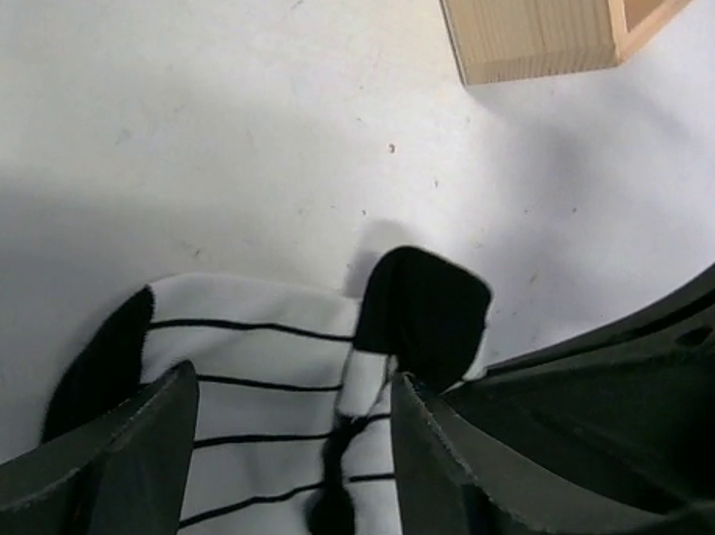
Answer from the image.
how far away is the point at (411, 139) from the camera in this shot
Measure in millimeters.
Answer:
204mm
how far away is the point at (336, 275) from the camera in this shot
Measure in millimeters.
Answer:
188mm
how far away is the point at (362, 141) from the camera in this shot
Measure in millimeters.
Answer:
189mm
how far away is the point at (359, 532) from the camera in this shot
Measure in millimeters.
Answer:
170mm
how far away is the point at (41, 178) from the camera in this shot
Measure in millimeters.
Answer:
126mm
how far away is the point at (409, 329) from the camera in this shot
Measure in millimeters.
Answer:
175mm
